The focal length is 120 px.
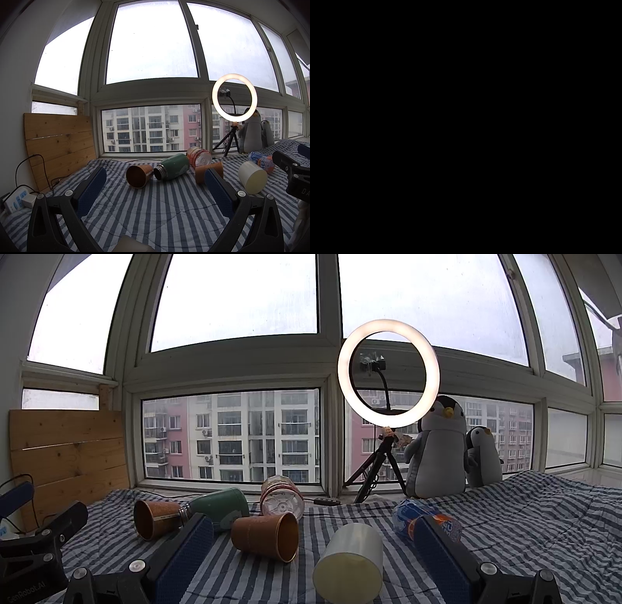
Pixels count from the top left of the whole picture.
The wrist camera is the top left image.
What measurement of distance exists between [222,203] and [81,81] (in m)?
0.851

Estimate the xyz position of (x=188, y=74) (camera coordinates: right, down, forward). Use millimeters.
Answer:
(201, -350, 645)

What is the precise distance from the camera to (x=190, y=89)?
62.5cm

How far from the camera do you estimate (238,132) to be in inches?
24.19

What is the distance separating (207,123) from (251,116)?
0.305 m

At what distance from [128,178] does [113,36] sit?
3.127 feet

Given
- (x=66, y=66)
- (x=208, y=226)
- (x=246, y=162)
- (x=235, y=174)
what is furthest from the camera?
(x=66, y=66)

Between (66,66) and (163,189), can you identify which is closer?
(163,189)

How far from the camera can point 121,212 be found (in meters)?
0.218

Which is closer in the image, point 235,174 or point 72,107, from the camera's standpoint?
point 235,174

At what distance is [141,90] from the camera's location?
64.7cm

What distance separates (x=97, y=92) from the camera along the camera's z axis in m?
0.665

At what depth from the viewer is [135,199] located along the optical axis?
0.276 metres

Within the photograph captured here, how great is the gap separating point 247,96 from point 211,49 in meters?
0.414

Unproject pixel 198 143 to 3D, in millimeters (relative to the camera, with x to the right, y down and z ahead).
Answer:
(269, 71, 712)

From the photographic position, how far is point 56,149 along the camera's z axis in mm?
367

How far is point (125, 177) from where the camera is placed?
1.349 ft
